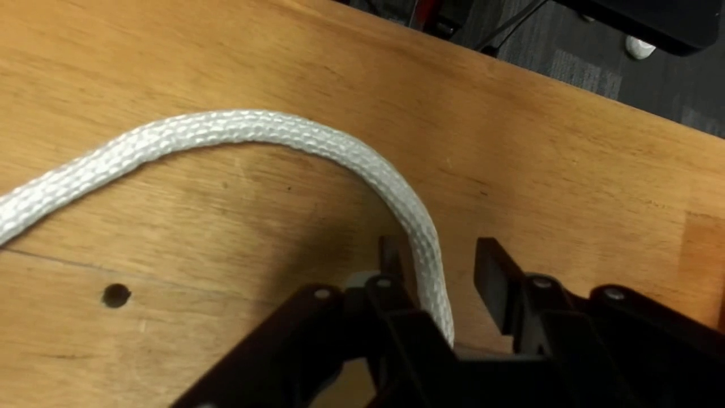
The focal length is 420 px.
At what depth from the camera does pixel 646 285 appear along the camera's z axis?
0.716 feet

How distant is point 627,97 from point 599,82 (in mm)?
112

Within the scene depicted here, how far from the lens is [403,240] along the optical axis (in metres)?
0.192

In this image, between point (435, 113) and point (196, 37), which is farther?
point (435, 113)

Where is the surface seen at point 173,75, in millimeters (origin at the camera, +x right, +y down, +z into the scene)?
(-82, -57, 179)

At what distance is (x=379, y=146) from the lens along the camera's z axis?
0.641 ft

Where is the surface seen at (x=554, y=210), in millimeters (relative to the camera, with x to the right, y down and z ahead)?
(97, 2, 212)

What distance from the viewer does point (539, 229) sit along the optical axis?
209 millimetres

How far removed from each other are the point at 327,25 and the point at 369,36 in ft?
0.068

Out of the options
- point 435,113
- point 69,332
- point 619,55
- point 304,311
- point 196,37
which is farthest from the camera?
point 619,55

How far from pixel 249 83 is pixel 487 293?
0.444 ft

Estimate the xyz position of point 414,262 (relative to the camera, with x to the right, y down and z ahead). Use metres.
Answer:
(0.023, 0.025, 0.191)

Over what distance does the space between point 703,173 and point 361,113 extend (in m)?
0.198

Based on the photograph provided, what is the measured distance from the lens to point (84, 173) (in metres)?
0.161

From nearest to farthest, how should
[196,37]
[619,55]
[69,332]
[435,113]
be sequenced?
[69,332], [196,37], [435,113], [619,55]

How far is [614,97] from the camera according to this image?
132.6 cm

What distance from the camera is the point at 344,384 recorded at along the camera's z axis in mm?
179

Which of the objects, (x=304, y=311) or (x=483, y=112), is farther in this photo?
(x=483, y=112)

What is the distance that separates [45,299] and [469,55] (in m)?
0.214

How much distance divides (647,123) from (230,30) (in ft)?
0.734

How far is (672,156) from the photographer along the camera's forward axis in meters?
0.231

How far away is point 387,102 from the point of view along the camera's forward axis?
19.9cm

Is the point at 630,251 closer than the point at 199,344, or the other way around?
the point at 199,344
